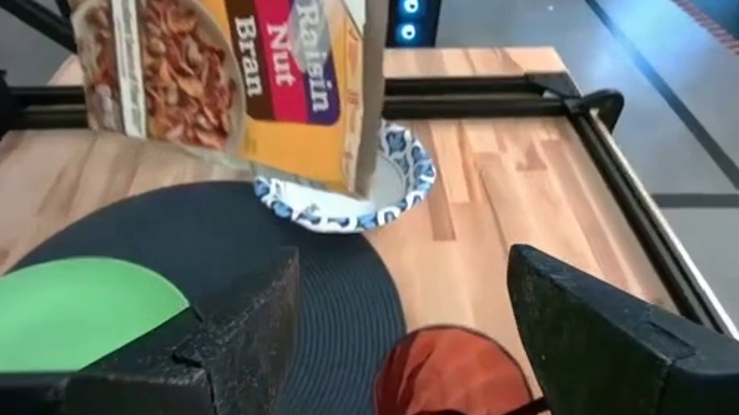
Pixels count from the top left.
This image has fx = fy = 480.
In this photo, does the spot at pixel (89, 359) lie less than 0.9 metres from the point the shot was taken from? Answer yes or no. yes
the depth at the spot at pixel (377, 242)? about 0.486 metres
Distance between the spot at pixel (430, 166) and the spot at pixel (43, 204) please about 0.419 metres
Work out which of the spot at pixel (432, 99) and the spot at pixel (430, 166) is closer to the camera. the spot at pixel (430, 166)
depth of the spot at pixel (210, 384) about 0.061 metres
distance camera the spot at pixel (43, 204) about 0.517 metres
Taking depth into account, what's the distance between the spot at pixel (377, 242) and the spot at pixel (543, 157)? about 0.242 metres
